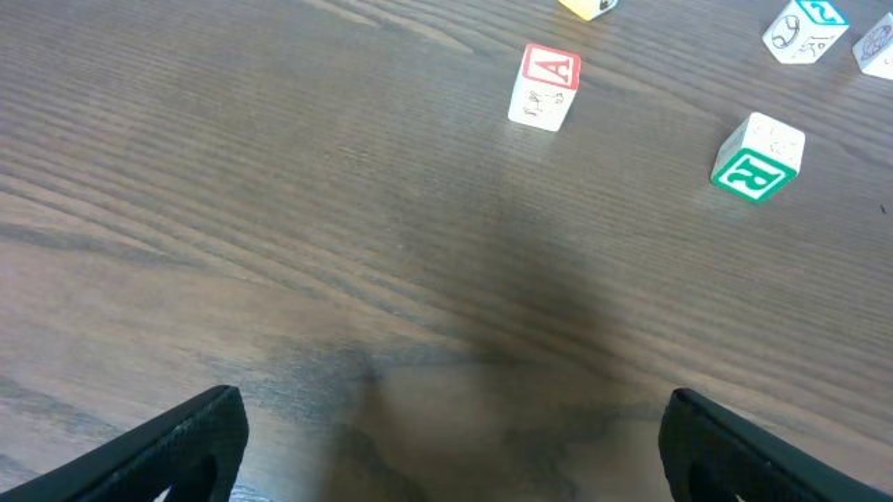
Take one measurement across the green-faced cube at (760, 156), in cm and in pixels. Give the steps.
Physical span ≈ 4.2 cm
Endpoints: (742, 197), (776, 121)
Span in the image = sqrt((776 - 742)^2 + (197 - 121)^2) = 83 px
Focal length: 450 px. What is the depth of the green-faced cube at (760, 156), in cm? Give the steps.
Distance = focal length * physical span / span in the image = 450 * 4.2 / 83 = 22.8 cm
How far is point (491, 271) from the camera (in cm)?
20.8
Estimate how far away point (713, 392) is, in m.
0.194
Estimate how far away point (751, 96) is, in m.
0.296
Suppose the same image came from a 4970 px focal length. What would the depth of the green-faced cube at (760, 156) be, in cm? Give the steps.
Distance = focal length * physical span / span in the image = 4970 * 4.2 / 83 = 251.5 cm
